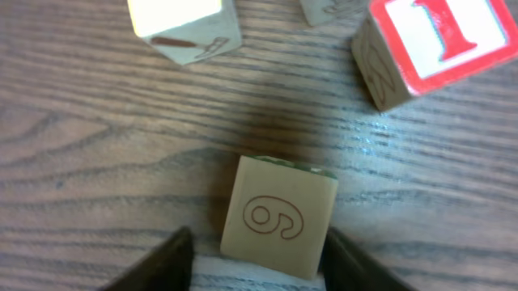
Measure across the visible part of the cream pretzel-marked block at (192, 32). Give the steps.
True size ≈ 3.6 cm
Edge pixels: (135, 32), (239, 32)
Size in the image = 239 − 135 = 104 px
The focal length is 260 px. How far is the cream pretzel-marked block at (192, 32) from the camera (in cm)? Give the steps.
Depth = focal length × true size / size in the image = 260 × 3.6 / 104 = 9.0 cm
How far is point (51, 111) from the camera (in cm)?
12.5
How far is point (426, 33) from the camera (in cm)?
6.8
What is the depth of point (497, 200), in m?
0.09
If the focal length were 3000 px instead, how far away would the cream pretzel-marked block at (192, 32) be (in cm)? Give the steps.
Depth = focal length × true size / size in the image = 3000 × 3.6 / 104 = 103.8 cm
